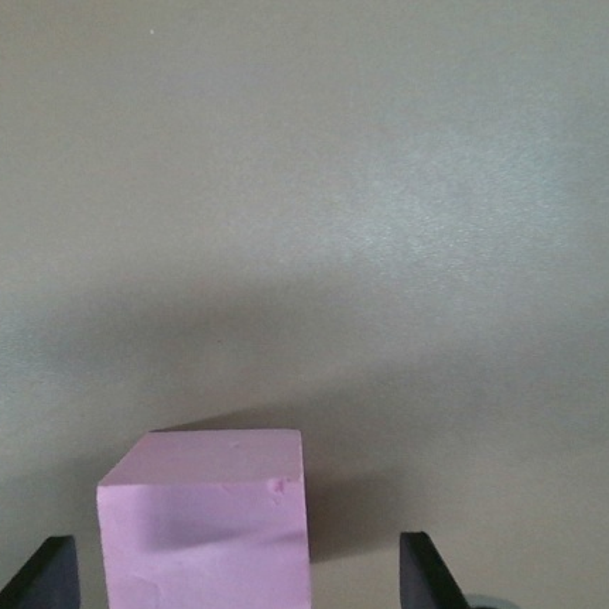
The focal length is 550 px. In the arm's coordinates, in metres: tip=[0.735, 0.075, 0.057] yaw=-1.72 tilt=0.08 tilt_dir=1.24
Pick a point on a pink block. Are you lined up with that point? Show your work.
Pink block: at (205, 565)
Where the gripper would land: (240, 536)
Offset right in the image ≈ -0.012 m
Offset up in the image ≈ -0.010 m
Image right, in the arm's axes = (cos(yaw), sin(yaw)) = (cos(-1.72), sin(-1.72)) = (-0.149, -0.989)
Image up, in the arm's axes = (-sin(yaw), cos(yaw)) = (0.989, -0.149)
Move = offset right × image right + offset up × image up = -0.012 × (-0.149, -0.989) + (-0.010) × (0.989, -0.149) = (-0.008, 0.013) m
Target = tip + move = (0.735, 0.075) + (-0.008, 0.013) = (0.727, 0.088) m
Length of the move = √((-0.008)² + 0.013²) = 0.015 m
Lined up (within 0.02 m)? 0.015 < 0.02, so yes
